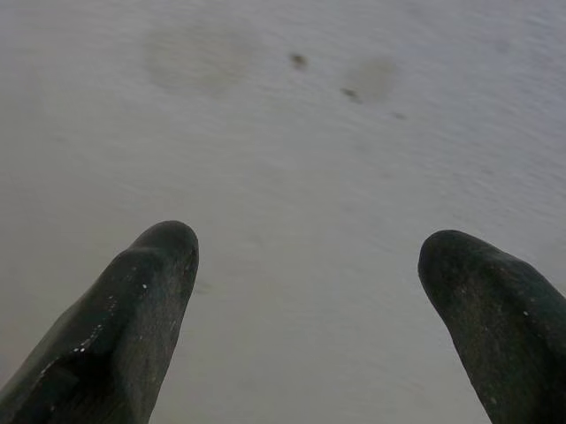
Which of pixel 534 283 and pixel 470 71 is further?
pixel 470 71

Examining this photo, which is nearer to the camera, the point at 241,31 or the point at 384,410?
the point at 241,31

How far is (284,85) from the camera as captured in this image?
0.667 feet

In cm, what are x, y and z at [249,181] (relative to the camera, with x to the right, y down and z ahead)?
(-2.4, -1.9, 23.3)

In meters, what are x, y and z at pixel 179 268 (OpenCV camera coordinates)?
(-0.026, 0.014, 0.086)

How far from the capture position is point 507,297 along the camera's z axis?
69mm

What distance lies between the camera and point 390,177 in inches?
8.02

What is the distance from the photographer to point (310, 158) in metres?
0.214

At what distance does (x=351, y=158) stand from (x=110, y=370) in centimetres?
17.3

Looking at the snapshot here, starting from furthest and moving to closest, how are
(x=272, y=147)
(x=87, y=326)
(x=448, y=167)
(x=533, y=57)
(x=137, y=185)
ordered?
(x=137, y=185), (x=272, y=147), (x=448, y=167), (x=533, y=57), (x=87, y=326)

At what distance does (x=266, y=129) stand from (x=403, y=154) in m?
0.081

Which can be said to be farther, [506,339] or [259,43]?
[259,43]

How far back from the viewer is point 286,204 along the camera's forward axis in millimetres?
231

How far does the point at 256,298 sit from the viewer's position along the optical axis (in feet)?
0.879

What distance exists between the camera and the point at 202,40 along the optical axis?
0.680 ft

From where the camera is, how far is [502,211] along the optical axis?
19.2 cm

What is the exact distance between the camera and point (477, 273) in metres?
0.078

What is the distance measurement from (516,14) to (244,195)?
171 millimetres

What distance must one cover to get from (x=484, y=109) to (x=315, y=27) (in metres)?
0.095

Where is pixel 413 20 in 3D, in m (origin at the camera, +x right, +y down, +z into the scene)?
(0.061, -0.092, 0.171)

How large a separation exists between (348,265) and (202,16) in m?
0.174

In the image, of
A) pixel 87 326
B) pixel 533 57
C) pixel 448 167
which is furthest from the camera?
pixel 448 167

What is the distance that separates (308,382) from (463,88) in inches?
9.35
